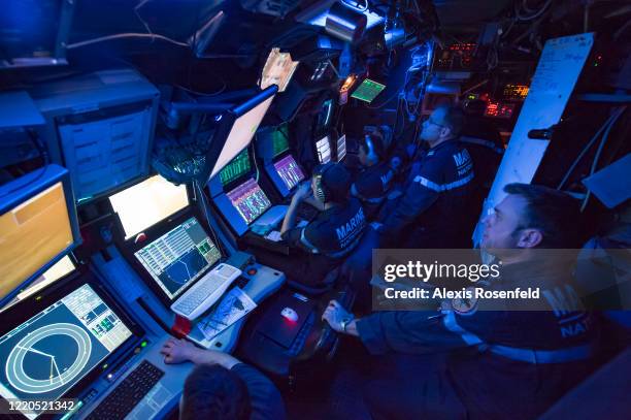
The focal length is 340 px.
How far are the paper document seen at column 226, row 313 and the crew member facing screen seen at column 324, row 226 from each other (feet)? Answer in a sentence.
In the real scene, the paper document seen at column 226, row 313 and the crew member facing screen seen at column 324, row 226 are separated by 2.1 feet, point to point.
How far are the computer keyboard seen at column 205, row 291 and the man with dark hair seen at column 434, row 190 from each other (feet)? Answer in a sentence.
In the real scene, the computer keyboard seen at column 205, row 291 and the man with dark hair seen at column 434, row 190 are separated by 4.8 feet, point to point.
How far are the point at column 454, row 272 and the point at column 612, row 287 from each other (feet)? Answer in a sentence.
In the real scene, the point at column 454, row 272 and the point at column 612, row 287 are separated by 3.2 feet, point to point.
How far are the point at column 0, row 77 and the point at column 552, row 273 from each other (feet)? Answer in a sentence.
In the real scene, the point at column 0, row 77 and the point at column 552, row 273 are separated by 6.3 feet, point to point.
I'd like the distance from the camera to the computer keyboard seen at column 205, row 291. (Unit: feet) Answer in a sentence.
The depth at the computer keyboard seen at column 205, row 291 is 5.1 feet.
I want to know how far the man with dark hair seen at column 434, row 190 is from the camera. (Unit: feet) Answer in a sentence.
The camera is separated from the man with dark hair seen at column 434, row 190 by 7.0 feet.
